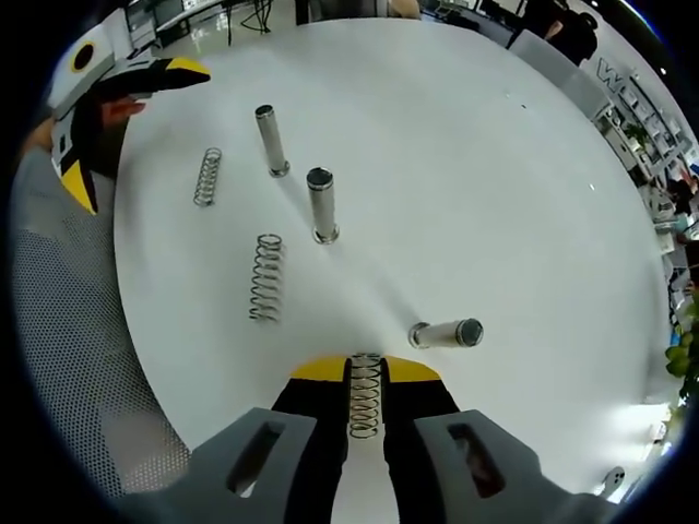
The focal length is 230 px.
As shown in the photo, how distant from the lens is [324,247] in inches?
5.72

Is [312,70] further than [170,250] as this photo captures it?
Yes

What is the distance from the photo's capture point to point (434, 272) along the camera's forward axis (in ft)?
0.479

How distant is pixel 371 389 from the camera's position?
0.119m

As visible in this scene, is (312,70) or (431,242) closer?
(431,242)

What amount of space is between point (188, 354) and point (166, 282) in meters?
0.056

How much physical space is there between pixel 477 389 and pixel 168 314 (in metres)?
0.218

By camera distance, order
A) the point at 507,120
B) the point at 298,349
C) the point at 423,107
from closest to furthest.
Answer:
1. the point at 298,349
2. the point at 423,107
3. the point at 507,120

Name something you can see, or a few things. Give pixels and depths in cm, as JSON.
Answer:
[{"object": "short silver metal pin", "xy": [441, 333], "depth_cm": 9.4}, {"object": "thin coiled steel spring", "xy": [365, 402], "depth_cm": 11.5}]

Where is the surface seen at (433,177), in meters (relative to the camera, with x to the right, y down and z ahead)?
(0.060, -0.066, 0.173)

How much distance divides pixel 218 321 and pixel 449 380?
149 millimetres

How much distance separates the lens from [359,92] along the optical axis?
0.210 meters

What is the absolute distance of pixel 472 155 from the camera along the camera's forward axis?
0.190 metres

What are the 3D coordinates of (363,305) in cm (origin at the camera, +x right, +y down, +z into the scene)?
(0.3, 2.8, 13.5)

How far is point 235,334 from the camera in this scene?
0.122 m

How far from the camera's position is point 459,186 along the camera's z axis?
17.4 cm

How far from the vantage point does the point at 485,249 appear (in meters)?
0.156

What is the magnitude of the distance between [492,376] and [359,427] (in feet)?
0.307
